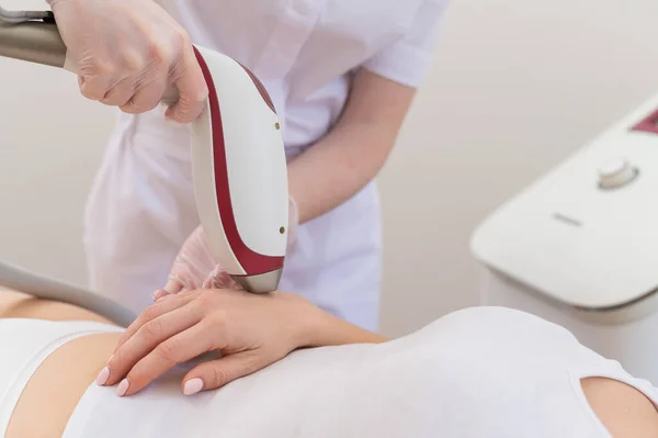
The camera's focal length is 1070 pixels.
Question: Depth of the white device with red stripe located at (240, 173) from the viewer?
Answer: 32.1 in

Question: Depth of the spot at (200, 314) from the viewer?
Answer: 33.3 in

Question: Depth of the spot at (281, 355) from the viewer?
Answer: 34.1 in

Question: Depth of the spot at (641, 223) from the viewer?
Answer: 43.6 in

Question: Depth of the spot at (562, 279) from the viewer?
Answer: 44.5 in

